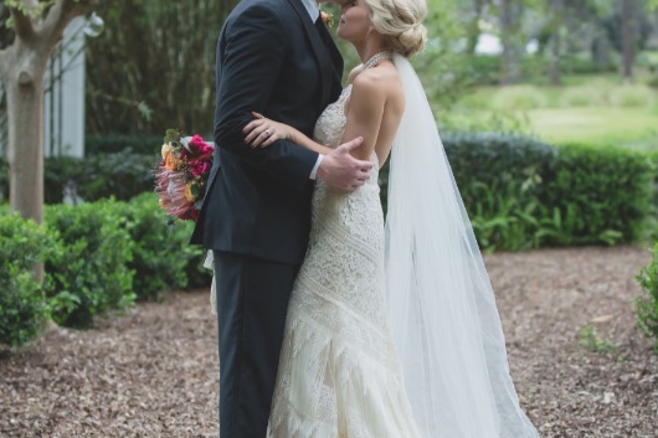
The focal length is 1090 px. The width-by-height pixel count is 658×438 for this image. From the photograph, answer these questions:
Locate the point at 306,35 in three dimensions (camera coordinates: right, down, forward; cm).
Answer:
(-8, -61, 360)

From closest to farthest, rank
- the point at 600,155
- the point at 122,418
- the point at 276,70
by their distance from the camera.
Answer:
1. the point at 276,70
2. the point at 122,418
3. the point at 600,155

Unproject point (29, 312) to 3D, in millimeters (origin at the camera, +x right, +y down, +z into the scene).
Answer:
(-1750, 542, 6360)

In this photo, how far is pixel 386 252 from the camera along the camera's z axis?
14.0 feet

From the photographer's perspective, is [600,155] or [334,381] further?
[600,155]

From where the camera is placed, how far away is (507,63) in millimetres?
31408

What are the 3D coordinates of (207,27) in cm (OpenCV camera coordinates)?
(-148, -234, 1321)

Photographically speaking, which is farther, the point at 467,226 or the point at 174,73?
the point at 174,73

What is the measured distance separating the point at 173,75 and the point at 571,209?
505cm

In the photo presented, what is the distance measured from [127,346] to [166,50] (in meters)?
6.84

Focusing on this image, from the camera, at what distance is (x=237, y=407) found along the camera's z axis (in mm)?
3607

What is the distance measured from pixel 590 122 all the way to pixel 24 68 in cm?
2227

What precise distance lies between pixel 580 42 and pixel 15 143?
39.4 m

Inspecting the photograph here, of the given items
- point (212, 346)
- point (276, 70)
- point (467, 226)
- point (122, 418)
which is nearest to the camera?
point (276, 70)

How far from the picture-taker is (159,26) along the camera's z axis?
1323cm

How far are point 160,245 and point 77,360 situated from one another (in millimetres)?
2192

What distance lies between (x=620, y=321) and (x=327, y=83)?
16.0ft

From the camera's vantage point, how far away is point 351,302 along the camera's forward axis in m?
3.76

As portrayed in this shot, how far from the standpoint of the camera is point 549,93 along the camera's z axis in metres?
31.9

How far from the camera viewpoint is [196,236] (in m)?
3.75

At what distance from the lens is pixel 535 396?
5946 millimetres

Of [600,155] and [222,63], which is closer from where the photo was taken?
[222,63]

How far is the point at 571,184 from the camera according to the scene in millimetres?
12233
